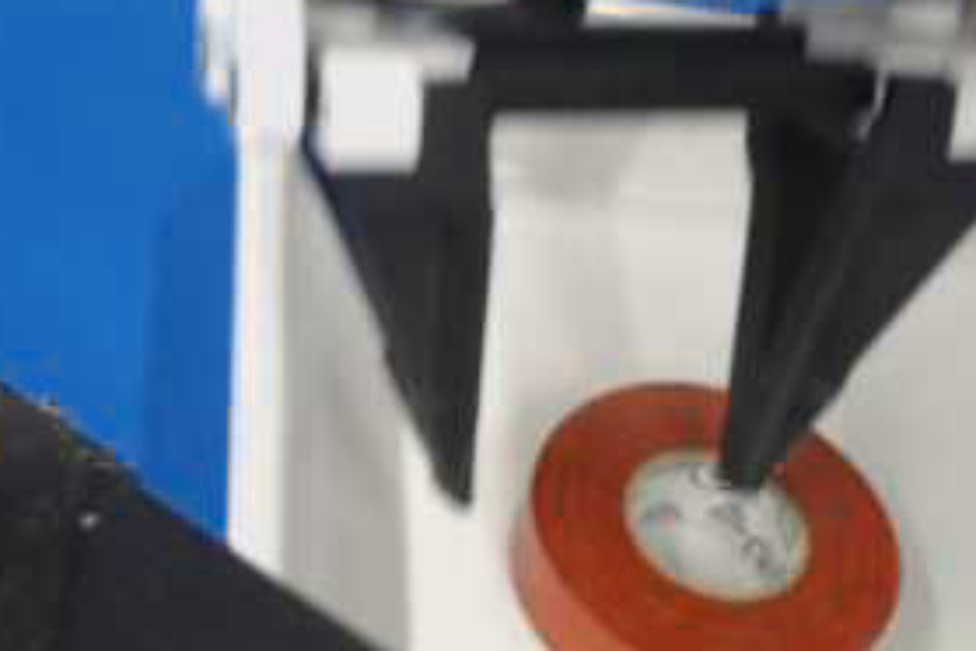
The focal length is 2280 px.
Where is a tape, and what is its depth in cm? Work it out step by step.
Pixel: (715, 610)
Edges: (533, 486), (872, 644)
Span in pixels = √((872 - 533)² + (644 - 486)²) = 374 px
True span ≈ 6.8 cm
Distance from the camera = focal length · true span / span in pixels = 2280 · 6.8 / 374 = 41.5 cm
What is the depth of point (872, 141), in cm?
34.7
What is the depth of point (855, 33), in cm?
34.8
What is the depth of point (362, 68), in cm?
33.6
